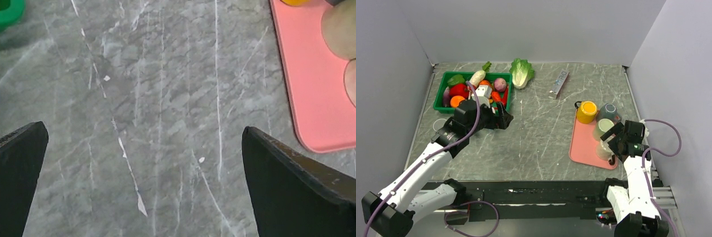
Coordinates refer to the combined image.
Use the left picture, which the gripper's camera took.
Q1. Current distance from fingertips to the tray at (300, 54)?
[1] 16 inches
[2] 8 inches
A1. [1] 16 inches

